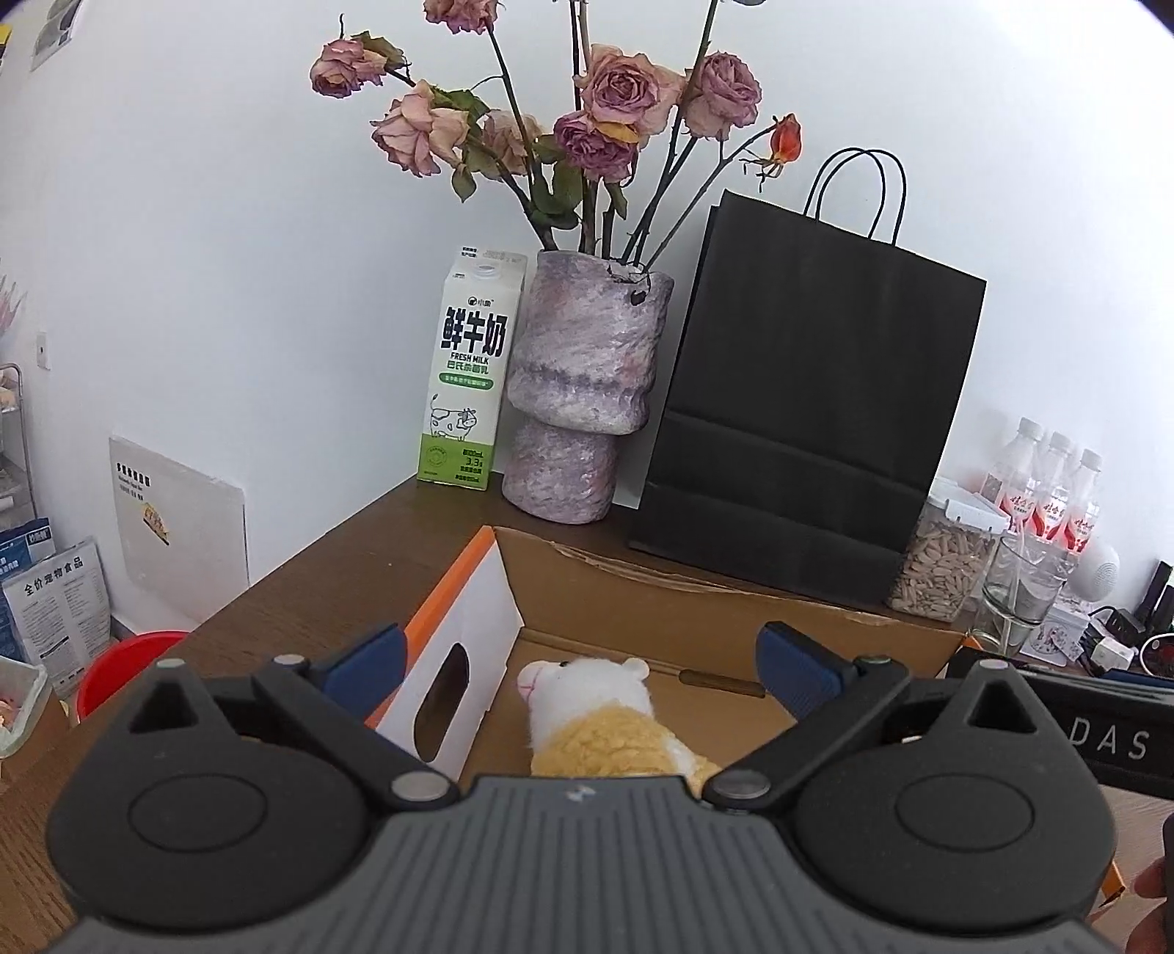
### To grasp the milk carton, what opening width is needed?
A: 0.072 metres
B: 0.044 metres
A

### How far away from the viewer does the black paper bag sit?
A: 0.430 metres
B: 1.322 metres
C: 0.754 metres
A

